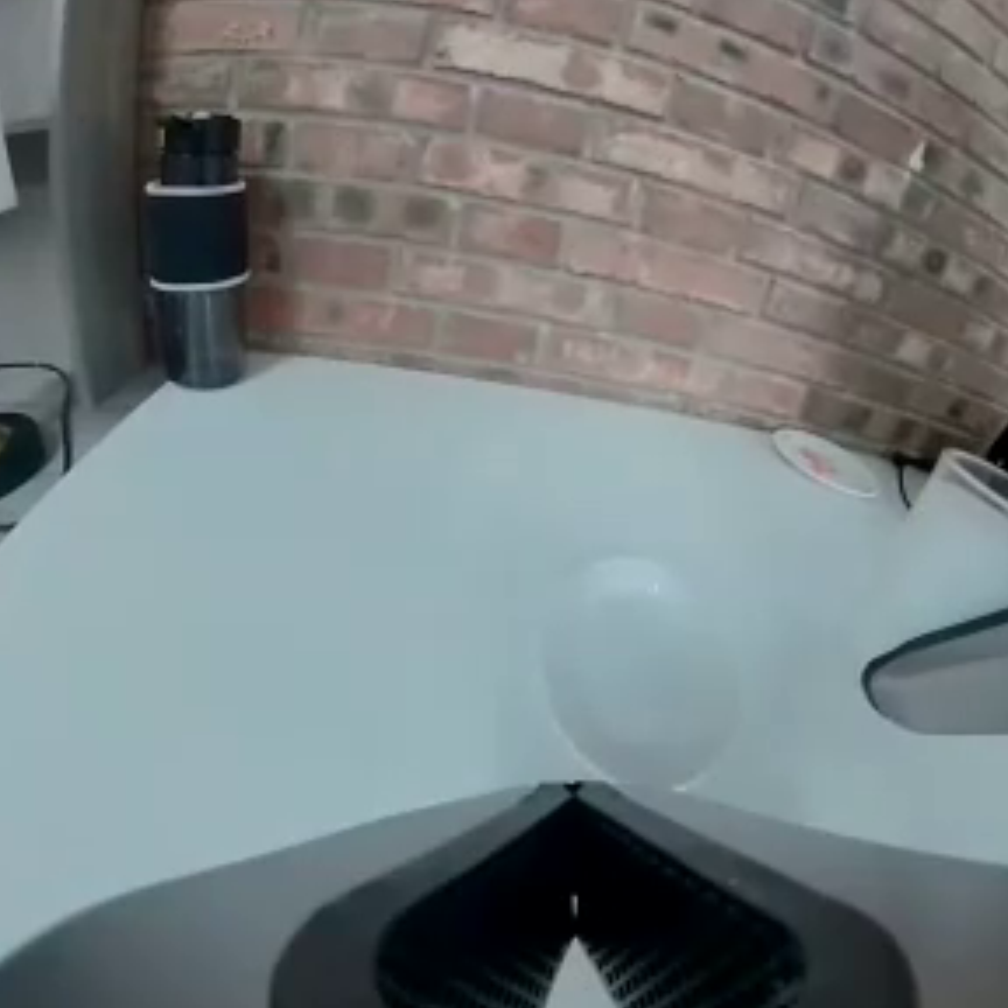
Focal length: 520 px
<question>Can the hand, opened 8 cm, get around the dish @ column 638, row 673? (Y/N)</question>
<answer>N.</answer>
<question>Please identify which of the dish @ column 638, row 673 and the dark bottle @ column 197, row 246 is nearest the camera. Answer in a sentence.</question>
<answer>Of the dish @ column 638, row 673 and the dark bottle @ column 197, row 246, the one in front from the camera's view is the dish.</answer>
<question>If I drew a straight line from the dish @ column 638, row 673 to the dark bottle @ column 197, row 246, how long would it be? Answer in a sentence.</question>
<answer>The estimated distance from the dark bottle @ column 197, row 246 to the dish @ column 638, row 673 is 0.491 m.</answer>
